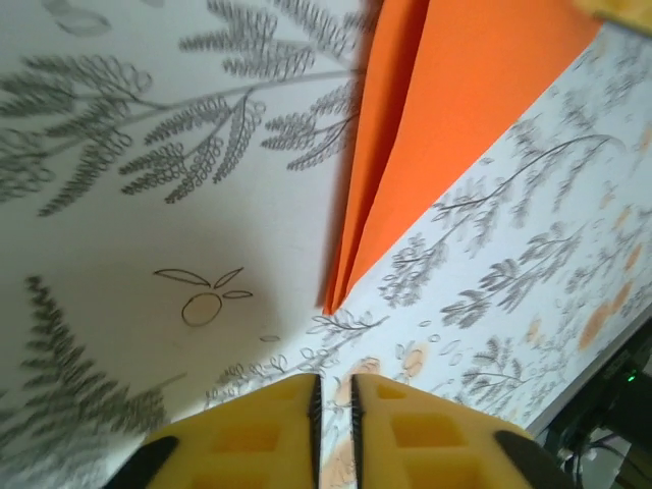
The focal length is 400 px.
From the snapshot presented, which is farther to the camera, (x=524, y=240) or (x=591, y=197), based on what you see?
(x=591, y=197)

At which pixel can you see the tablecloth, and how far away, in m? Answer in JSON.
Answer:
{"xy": [153, 153], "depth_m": 0.068}

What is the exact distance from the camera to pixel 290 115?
3.16 inches

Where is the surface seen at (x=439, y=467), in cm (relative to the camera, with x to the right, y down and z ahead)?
(1.6, 3.2, 5.7)

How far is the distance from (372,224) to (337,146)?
0.03 metres

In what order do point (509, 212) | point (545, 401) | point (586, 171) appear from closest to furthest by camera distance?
point (509, 212) < point (586, 171) < point (545, 401)

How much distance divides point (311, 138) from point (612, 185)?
18.8 centimetres

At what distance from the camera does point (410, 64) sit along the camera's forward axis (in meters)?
0.09

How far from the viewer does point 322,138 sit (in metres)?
0.09

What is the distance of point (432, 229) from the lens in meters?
0.12

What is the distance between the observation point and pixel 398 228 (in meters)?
0.11

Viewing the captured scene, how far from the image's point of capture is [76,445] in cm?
7.9

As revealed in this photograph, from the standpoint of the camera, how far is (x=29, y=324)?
66mm

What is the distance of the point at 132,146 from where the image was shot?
0.07 meters

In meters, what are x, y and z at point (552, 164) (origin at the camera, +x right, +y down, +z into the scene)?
(0.087, -0.032, 0.154)

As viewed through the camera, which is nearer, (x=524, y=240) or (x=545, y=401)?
(x=524, y=240)

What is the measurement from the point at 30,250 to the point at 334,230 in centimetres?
6.1

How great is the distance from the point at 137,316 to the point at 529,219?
0.478ft
